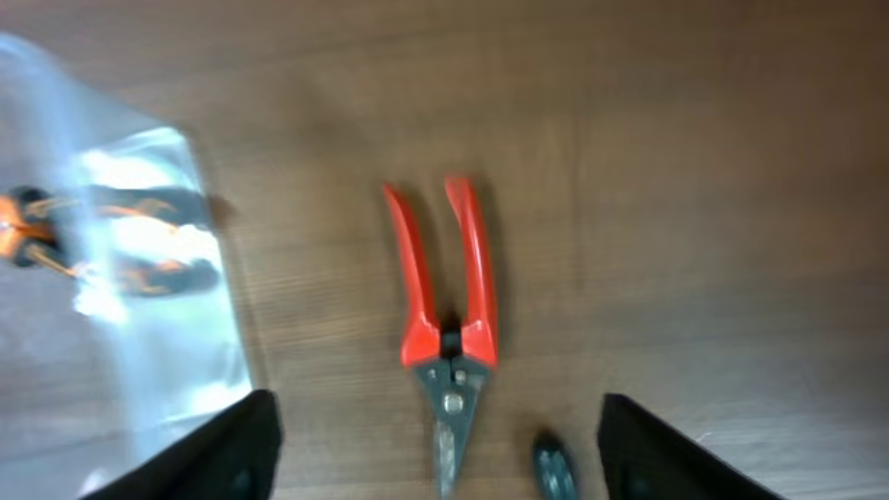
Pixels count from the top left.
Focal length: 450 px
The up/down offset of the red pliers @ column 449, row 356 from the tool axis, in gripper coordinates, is 3.1 inches down.
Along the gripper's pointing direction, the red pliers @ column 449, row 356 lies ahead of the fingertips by 4.7 inches.
